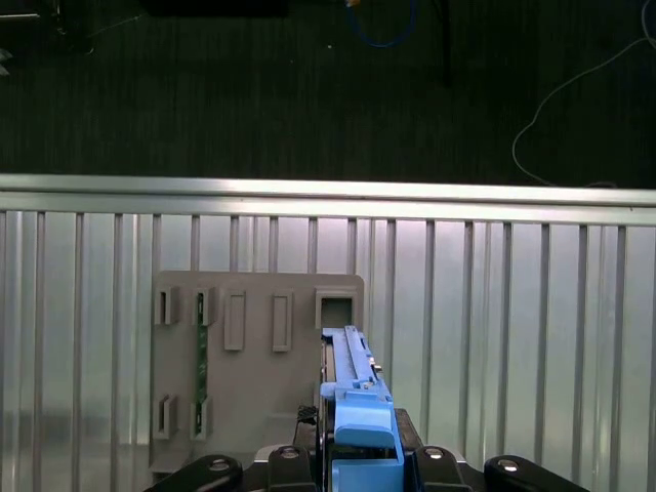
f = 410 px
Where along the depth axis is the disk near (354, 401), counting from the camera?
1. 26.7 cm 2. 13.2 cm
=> 2
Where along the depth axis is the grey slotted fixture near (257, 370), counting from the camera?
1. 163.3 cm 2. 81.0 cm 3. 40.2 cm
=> 3
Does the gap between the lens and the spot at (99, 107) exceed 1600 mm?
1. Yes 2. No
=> 2
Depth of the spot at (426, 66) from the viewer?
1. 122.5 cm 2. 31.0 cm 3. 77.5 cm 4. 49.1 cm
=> 1
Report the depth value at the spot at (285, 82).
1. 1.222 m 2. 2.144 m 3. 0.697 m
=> 1
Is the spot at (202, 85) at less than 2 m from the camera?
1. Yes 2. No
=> 1
